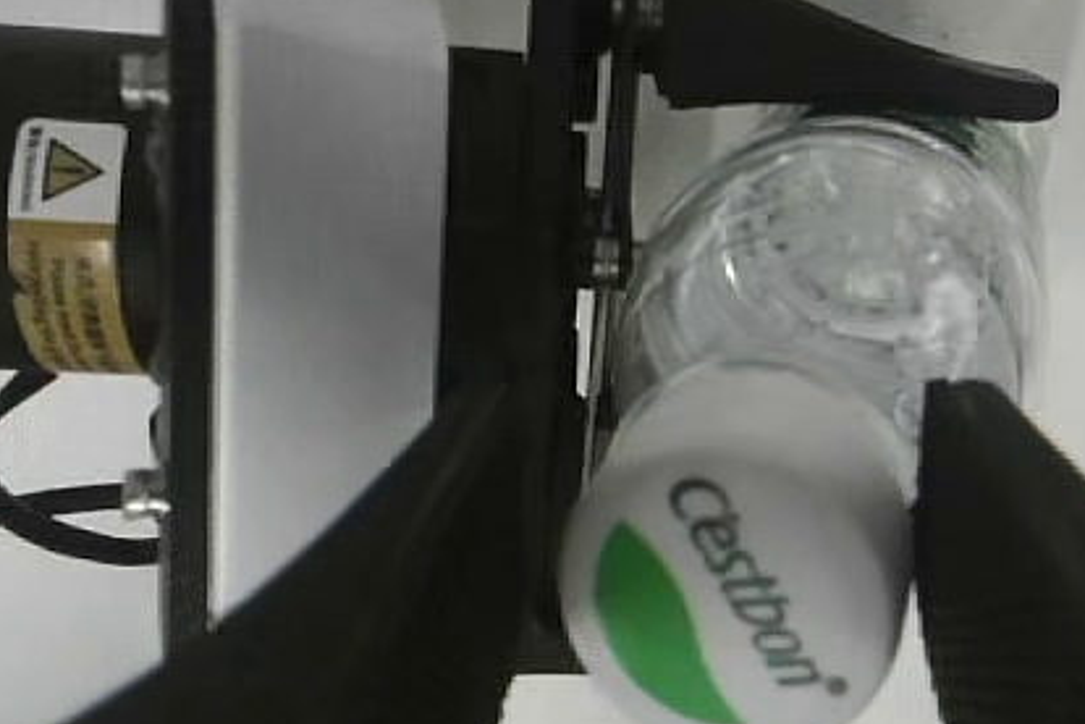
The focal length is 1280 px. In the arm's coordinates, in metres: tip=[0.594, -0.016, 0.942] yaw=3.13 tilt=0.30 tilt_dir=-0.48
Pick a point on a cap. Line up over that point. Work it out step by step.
Cap: at (732, 607)
Going straight down, the gripper lands at: (720, 477)
Error right in the picture: about 0.004 m
Error up in the picture: about -0.004 m
Picture right, in the arm's axes = (cos(yaw), sin(yaw)) = (cos(3.13), sin(3.13)) = (-1.000, 0.012)
Picture up, in the arm's axes = (-sin(yaw), cos(yaw)) = (-0.012, -1.000)
Move = error right * picture right + error up * picture up = 0.004 * (-1.000, 0.012) + (-0.004) * (-0.012, -1.000) = (-0.004, 0.004) m
New position = tip + move = (0.594, -0.016) + (-0.004, 0.004) = (0.590, -0.012) m
Length of the move = sqrt((-0.004)^2 + 0.004^2) = 0.006 m
Lined up before moving (within 0.02 m)? 0.006 < 0.02, so yes
